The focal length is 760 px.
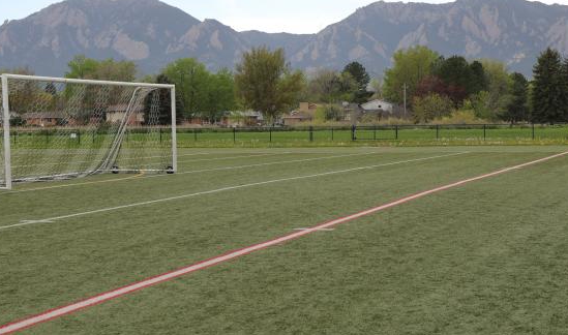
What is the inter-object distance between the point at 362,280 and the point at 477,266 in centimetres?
133

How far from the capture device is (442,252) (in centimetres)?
815

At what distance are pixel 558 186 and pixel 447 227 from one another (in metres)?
6.57

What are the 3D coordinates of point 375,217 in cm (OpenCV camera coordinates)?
(132, 73, 1099)

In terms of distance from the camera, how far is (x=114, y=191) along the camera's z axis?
15.8 metres

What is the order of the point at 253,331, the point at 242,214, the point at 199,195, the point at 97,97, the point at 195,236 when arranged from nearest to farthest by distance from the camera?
the point at 253,331 → the point at 195,236 → the point at 242,214 → the point at 199,195 → the point at 97,97

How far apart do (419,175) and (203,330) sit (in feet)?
47.6

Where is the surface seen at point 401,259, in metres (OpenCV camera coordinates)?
(1.21, 0.94, 7.80)

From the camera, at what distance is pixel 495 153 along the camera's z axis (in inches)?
1220

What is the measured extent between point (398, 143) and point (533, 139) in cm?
810

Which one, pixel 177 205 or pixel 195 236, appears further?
pixel 177 205

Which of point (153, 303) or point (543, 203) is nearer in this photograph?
point (153, 303)

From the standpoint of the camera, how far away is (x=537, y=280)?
6754 mm

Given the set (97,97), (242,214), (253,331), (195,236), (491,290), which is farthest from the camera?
(97,97)

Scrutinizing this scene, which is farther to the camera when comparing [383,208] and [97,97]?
[97,97]

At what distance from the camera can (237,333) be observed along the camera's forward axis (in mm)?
5149

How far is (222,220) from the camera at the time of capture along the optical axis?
1085 centimetres

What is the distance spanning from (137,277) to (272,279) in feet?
4.17

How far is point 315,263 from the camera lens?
763 cm

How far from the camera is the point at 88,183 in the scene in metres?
18.1

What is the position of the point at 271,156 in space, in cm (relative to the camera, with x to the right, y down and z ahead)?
(-51, -45, 3104)

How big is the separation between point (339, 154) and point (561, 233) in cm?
2288

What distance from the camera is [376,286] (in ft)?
21.4
